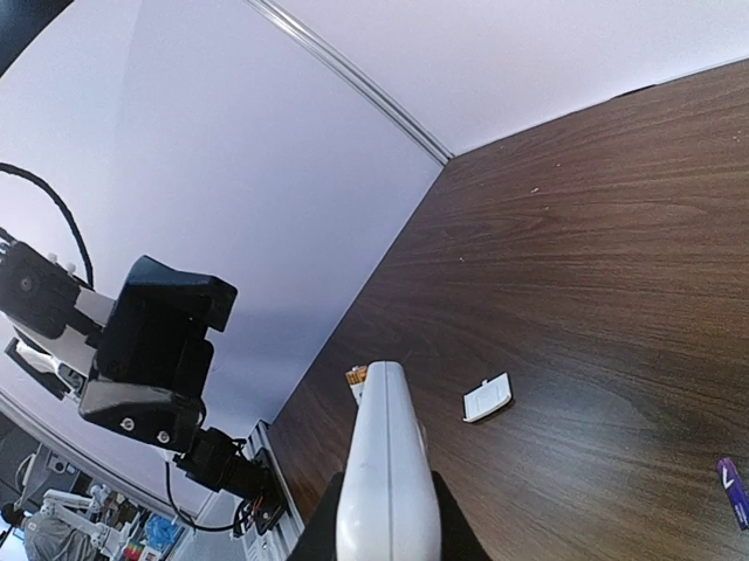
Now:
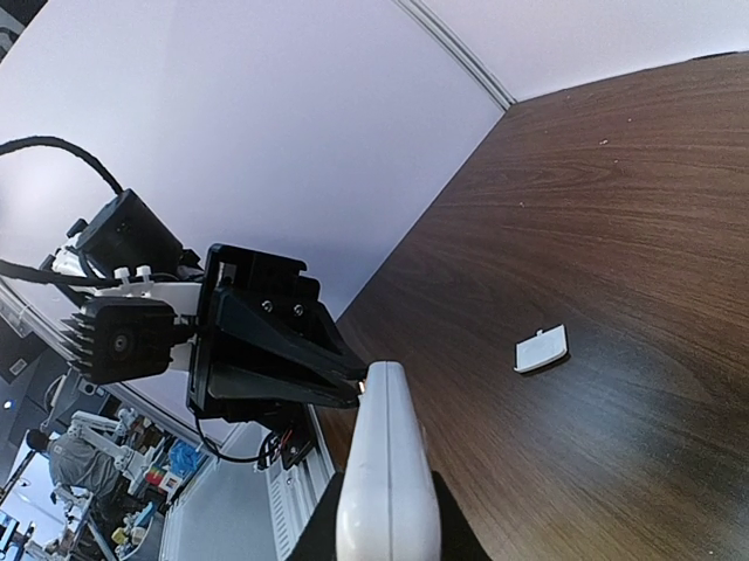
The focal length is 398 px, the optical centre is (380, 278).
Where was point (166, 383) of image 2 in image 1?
[136, 458]
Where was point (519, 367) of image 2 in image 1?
[468, 417]
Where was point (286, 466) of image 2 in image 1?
[260, 532]
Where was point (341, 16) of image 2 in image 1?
[280, 87]
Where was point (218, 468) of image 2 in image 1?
[195, 539]
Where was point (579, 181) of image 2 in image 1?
[514, 231]
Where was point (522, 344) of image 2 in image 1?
[469, 395]
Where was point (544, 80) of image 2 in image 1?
[478, 132]
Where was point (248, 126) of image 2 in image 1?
[197, 202]
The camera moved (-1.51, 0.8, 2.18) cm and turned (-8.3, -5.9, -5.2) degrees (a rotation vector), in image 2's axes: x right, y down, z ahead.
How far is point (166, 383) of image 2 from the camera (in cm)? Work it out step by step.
Same point in image 1: (136, 458)
Lens distortion: too large to triangulate
Depth ≈ 71.6 cm
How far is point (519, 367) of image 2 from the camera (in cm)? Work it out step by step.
Same point in image 1: (468, 417)
Lens distortion: too large to triangulate
Depth ≈ 32.8 cm
